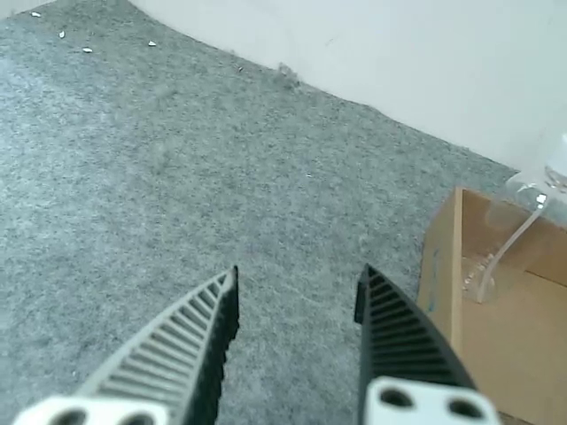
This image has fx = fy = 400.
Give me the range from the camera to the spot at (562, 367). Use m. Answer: 0.25 metres.
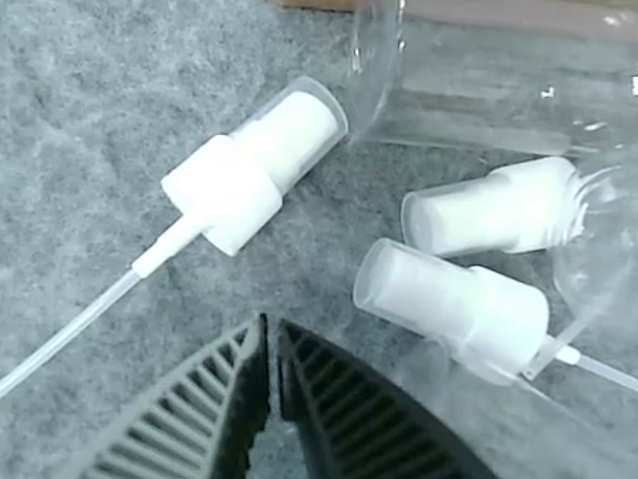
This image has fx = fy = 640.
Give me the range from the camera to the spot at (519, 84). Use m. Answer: 0.16 metres.
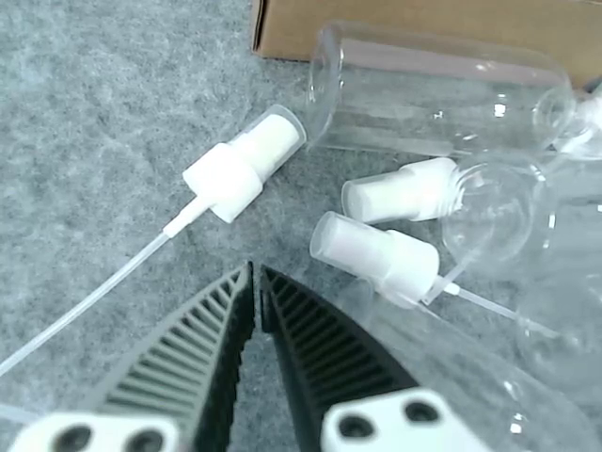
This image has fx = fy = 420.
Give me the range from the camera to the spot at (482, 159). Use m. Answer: 0.18 metres.
